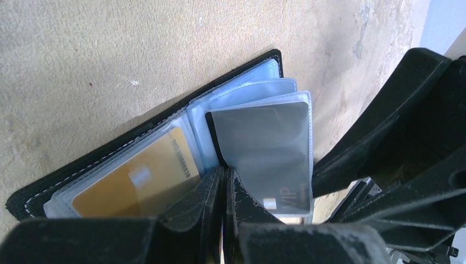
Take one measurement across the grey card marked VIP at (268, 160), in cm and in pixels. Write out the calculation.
Real size ≈ 4.7 cm
Opposite edges: (228, 164), (308, 157)
Size in the image = √((308 - 228)² + (164 - 157)²) = 80 px
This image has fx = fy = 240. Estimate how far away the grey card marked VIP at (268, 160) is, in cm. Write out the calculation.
Distance = focal length · real size / size in the image = 240 · 4.7 / 80 = 14.1 cm
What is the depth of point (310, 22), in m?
0.188
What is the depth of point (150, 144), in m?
0.108
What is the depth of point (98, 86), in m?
0.093
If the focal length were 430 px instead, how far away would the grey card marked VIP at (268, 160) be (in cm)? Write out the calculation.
Distance = focal length · real size / size in the image = 430 · 4.7 / 80 = 25.3 cm
